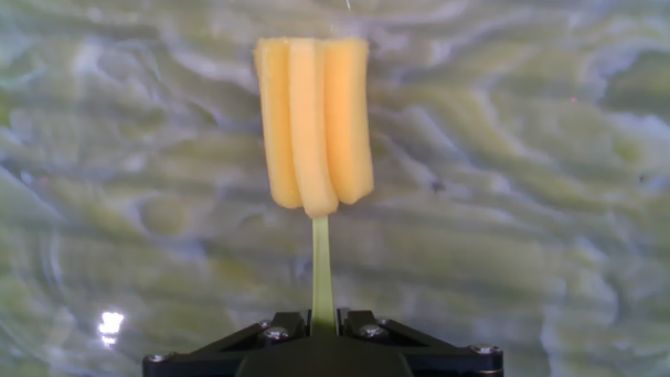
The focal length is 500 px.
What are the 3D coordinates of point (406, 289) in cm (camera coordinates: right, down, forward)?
(4.2, 5.9, 29.3)

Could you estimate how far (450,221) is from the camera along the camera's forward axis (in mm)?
269

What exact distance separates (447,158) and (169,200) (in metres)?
0.155

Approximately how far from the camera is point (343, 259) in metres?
0.288

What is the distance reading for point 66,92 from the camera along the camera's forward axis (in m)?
0.257

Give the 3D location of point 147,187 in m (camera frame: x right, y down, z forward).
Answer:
(-0.105, 0.000, 0.279)

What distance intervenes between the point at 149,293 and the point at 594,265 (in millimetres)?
262

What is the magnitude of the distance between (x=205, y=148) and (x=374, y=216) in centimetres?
9.8

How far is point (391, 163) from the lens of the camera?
257 millimetres

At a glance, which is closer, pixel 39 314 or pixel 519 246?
pixel 519 246

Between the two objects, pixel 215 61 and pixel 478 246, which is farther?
pixel 478 246

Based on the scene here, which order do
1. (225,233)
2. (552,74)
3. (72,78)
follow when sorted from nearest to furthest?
(552,74) < (72,78) < (225,233)

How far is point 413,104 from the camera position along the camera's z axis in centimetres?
24.1

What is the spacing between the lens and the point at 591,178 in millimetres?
249

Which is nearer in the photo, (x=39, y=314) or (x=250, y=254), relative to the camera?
(x=250, y=254)

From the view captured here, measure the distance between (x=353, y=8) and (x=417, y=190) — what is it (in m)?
0.097

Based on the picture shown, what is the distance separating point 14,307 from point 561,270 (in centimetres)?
34.3

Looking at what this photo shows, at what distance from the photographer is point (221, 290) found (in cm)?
30.8

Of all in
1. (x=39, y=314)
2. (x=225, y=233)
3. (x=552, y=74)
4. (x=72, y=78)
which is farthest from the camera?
(x=39, y=314)

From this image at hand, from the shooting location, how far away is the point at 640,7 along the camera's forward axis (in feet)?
0.692

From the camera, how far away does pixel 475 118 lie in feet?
0.791

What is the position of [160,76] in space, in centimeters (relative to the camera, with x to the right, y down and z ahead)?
(-8.7, -5.6, 24.8)

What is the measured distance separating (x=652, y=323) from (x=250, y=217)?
0.237m
